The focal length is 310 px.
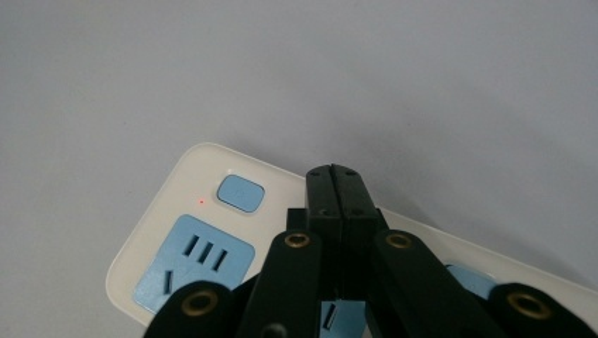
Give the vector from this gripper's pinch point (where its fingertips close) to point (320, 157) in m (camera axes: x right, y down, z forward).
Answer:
(0.002, -0.012, 0.038)

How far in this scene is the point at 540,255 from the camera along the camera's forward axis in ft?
0.398

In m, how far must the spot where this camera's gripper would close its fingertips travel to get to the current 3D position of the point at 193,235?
0.051

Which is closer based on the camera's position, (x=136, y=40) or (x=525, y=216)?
(x=525, y=216)

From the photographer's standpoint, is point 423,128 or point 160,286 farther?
point 423,128

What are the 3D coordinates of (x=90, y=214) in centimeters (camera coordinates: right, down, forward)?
(-10.7, 2.4, 15.7)

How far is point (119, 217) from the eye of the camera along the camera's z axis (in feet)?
0.507

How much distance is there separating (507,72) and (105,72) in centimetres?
23.3

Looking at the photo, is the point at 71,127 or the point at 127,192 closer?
the point at 127,192

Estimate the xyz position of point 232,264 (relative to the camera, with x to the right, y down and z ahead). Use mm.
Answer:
(-23, 34, 107)

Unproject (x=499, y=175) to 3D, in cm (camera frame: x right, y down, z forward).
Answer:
(8.9, 0.3, 13.4)

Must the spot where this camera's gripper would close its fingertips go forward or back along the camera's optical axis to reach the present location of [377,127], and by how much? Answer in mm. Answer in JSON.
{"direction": "forward", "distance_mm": 40}

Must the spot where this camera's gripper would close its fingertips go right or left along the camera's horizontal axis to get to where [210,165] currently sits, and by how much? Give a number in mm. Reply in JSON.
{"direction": "left", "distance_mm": 44}

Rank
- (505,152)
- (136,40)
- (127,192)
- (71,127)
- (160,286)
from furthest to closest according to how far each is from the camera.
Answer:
(136,40), (71,127), (127,192), (505,152), (160,286)

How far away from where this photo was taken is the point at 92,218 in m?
0.156

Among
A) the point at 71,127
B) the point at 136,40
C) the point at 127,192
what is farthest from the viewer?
the point at 136,40

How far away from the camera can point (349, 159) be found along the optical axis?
148 millimetres

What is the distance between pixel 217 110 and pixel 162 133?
33mm

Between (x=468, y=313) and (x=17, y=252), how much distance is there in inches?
7.95

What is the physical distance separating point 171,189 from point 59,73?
0.495 feet

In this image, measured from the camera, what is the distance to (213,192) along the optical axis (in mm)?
120

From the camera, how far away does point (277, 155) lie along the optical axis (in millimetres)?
154

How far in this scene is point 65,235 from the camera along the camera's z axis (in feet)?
0.507

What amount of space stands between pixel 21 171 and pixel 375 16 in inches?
8.82

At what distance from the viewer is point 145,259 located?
0.370 ft

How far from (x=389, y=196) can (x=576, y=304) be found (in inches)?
2.72

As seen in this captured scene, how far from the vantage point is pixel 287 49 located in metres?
0.180
